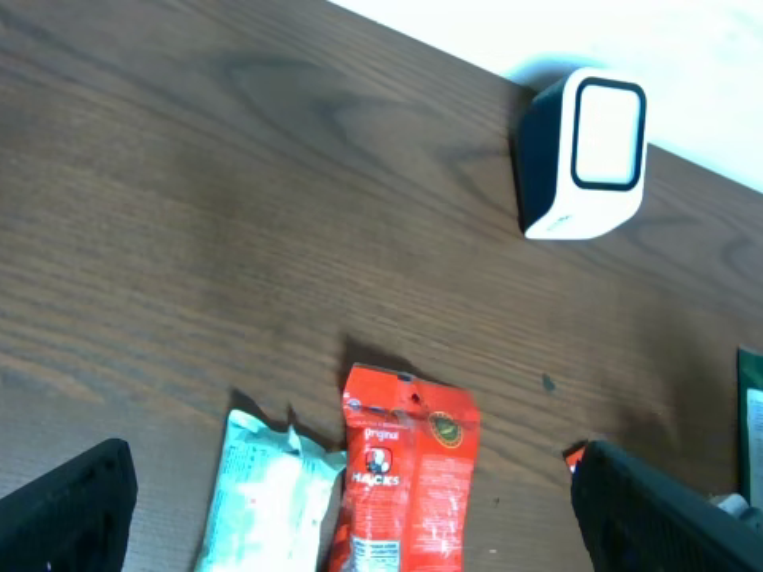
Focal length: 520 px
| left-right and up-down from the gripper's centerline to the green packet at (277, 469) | left 1.8 inches, down 6.6 inches |
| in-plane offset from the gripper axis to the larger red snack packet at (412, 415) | right 1.7 inches, down 6.4 inches |
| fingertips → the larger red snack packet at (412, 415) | 10.5 inches |
